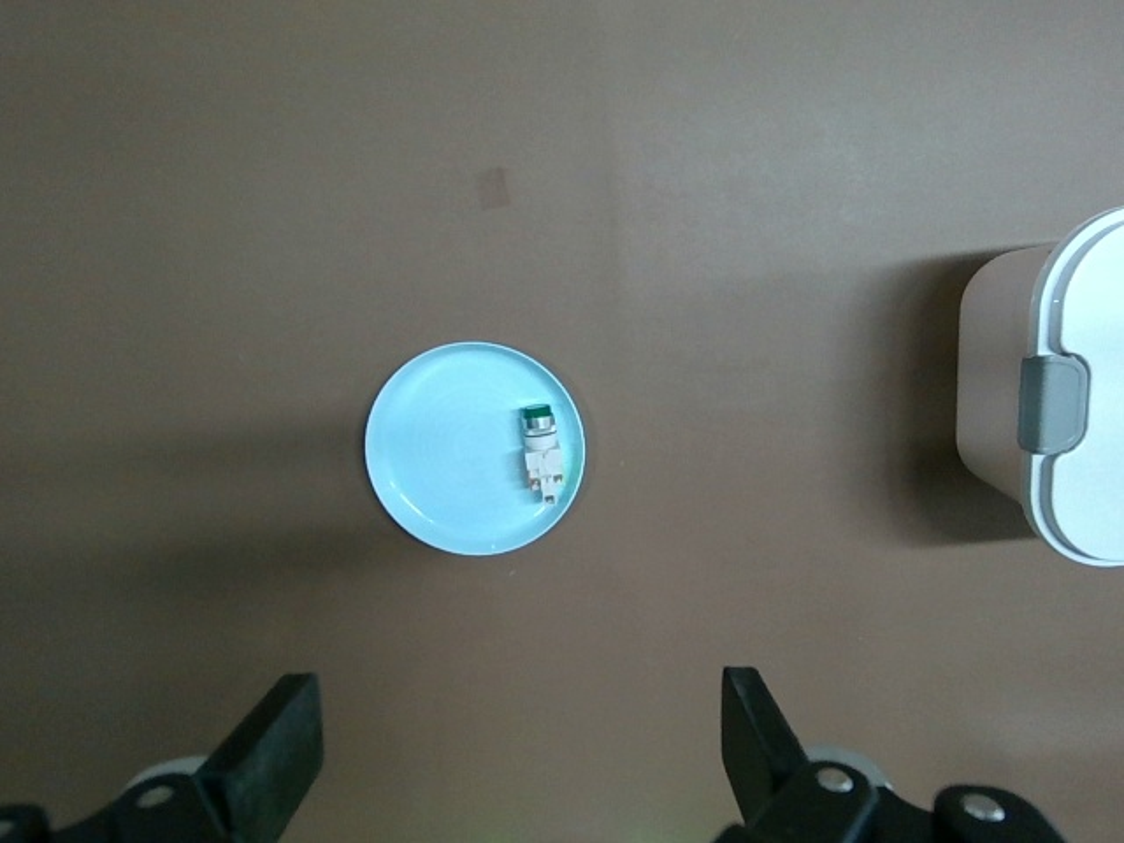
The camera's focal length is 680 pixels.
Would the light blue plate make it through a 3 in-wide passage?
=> No.
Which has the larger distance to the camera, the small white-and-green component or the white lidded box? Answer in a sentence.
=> Out of the small white-and-green component and the white lidded box, the one further from the camera is the small white-and-green component.
